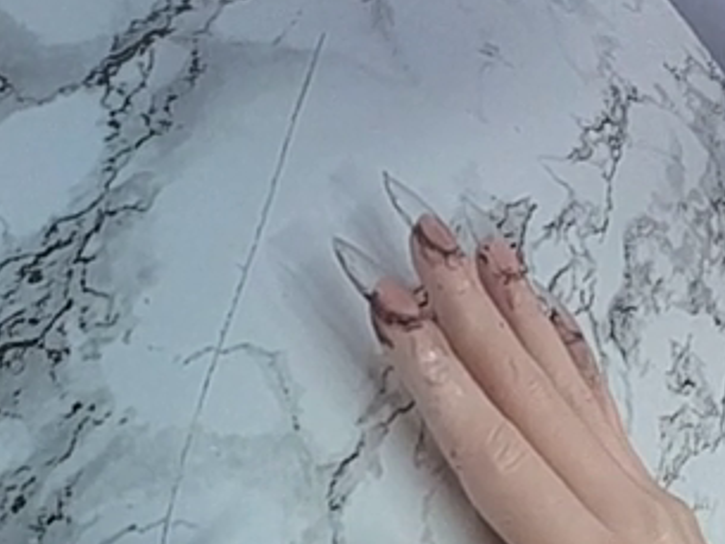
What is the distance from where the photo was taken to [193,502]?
0.15 meters

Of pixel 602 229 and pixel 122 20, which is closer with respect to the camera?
pixel 122 20

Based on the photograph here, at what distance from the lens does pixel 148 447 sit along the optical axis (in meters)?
0.15

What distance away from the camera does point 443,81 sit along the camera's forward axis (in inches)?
10.31

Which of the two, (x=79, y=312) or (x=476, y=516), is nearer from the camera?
(x=79, y=312)

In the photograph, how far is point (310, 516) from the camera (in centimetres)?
16.0

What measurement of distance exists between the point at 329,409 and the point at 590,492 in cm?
6.4

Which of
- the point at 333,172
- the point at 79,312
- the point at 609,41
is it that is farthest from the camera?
the point at 609,41

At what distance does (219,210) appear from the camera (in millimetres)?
182

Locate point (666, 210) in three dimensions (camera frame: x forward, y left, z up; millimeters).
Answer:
(325, -129, 27)

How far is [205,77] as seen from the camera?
198 millimetres

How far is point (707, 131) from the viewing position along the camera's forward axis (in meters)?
0.40

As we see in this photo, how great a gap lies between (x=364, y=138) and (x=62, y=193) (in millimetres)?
93

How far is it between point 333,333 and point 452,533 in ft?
0.18

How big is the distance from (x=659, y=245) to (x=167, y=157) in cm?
20.6

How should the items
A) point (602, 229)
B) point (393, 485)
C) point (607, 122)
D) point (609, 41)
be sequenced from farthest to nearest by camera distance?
point (609, 41), point (607, 122), point (602, 229), point (393, 485)

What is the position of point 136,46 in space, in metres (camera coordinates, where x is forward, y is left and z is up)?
(0.189, 0.055, 0.057)

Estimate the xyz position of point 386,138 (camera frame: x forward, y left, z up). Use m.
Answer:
(0.229, -0.007, 0.038)

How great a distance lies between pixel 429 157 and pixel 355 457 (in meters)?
0.10

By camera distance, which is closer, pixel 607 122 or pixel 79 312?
pixel 79 312

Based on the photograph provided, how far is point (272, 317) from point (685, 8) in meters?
0.47

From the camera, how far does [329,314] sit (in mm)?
188

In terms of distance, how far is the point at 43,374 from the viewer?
0.14 metres
